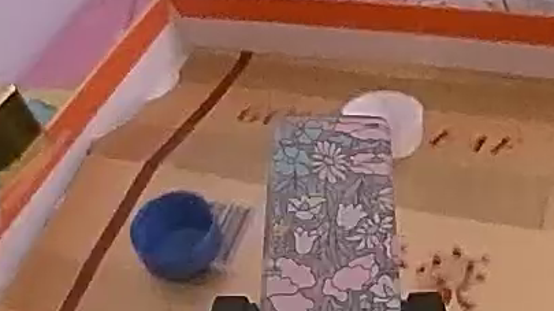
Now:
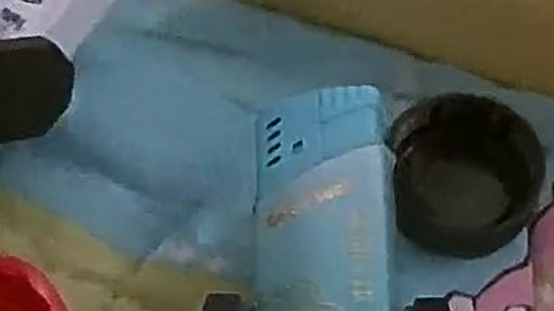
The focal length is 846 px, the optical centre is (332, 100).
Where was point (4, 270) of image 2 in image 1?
out of view
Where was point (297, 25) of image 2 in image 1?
out of view
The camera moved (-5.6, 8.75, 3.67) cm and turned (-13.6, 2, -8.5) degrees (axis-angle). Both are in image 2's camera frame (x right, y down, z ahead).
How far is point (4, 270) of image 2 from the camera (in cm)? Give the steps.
In image 1: out of view, so can't triangulate
Depth by eye: about 14.2 cm
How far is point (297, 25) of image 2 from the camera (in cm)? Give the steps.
In image 1: out of view, so can't triangulate
Depth by eye: about 18.5 cm
